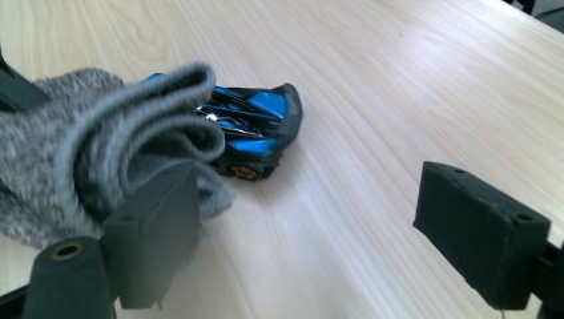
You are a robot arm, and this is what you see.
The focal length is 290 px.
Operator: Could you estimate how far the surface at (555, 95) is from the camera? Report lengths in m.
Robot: ~0.236 m
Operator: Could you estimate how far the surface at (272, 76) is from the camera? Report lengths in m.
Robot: ~0.261 m
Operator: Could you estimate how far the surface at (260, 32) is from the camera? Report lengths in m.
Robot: ~0.294 m
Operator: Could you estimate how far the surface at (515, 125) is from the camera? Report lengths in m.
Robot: ~0.223 m
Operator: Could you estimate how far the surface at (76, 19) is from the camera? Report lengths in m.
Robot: ~0.322 m
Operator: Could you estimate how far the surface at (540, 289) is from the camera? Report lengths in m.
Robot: ~0.061 m
